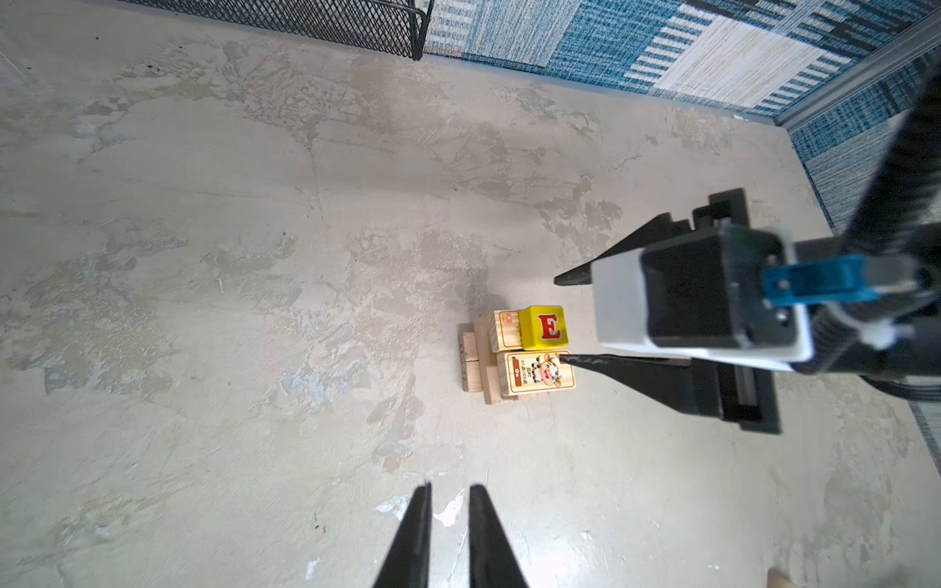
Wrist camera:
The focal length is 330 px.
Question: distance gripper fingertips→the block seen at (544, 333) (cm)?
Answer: 16.3 centimetres

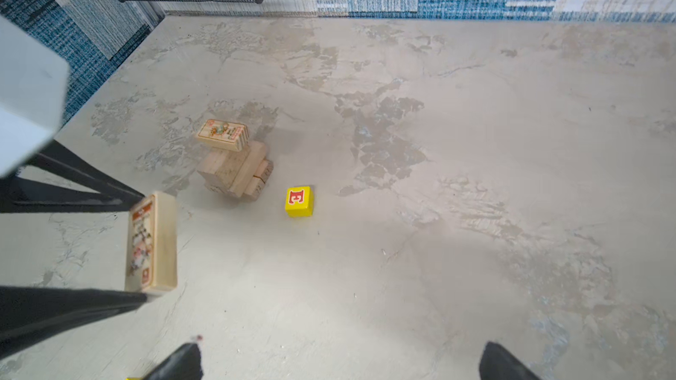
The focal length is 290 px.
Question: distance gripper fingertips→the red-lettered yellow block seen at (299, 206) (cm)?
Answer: 25.1 centimetres

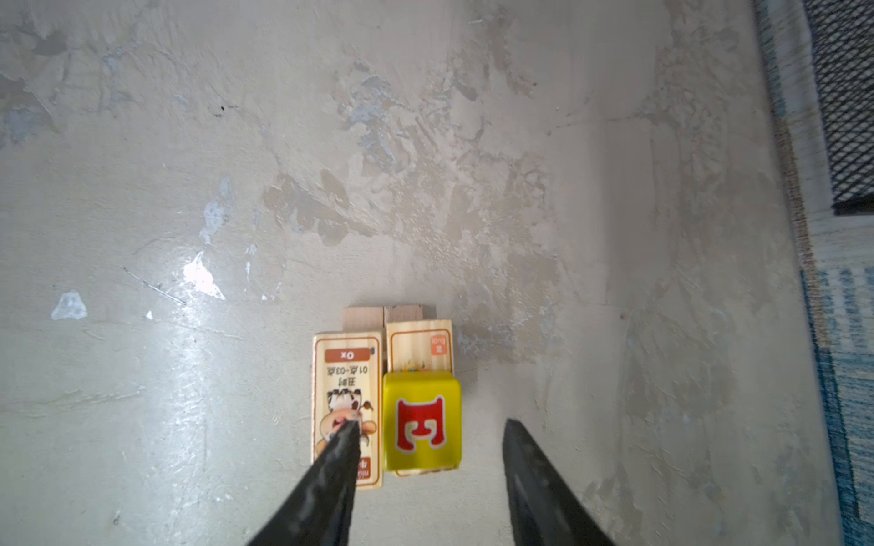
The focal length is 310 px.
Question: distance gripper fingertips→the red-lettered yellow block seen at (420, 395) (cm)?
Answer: 2.1 centimetres

